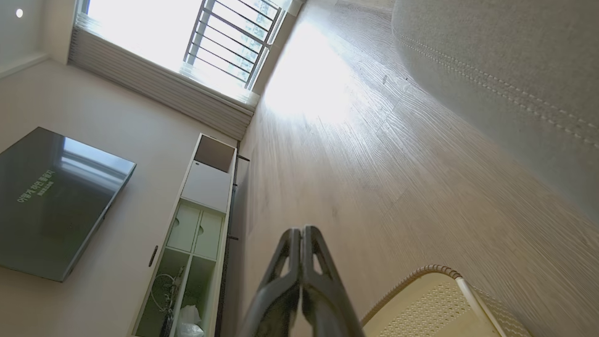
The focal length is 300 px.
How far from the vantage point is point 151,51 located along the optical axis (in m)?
3.41

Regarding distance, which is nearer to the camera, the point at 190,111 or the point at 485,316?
the point at 485,316

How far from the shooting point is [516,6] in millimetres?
267

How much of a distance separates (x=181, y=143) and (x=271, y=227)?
1.88 m

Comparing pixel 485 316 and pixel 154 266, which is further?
pixel 154 266

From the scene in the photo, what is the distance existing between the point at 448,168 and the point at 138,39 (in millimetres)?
3683

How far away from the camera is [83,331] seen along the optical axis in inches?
54.73

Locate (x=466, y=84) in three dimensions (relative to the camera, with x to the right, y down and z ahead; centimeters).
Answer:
(18.2, -9.1, 33.9)

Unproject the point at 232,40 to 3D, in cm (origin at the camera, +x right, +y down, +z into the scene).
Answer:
(-75.2, -142.6, 352.2)

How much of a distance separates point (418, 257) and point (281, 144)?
4.984 ft

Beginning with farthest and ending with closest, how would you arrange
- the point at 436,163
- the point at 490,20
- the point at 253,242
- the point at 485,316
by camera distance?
the point at 253,242
the point at 436,163
the point at 485,316
the point at 490,20

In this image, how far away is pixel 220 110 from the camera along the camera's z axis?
3659 mm

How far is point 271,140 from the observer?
2411mm

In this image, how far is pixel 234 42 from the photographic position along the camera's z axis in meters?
3.54

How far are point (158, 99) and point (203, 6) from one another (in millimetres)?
1113

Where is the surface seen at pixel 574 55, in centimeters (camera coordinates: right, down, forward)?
(19.9, -8.2, 22.1)

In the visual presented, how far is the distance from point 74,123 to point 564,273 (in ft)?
10.38

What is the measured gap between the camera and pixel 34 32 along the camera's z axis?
3000 millimetres

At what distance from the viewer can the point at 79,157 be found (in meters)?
2.17

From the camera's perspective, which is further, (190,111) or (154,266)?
(190,111)

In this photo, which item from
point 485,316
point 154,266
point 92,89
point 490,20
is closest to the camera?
point 490,20

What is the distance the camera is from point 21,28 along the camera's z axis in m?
2.84

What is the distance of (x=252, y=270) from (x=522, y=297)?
140.4 centimetres
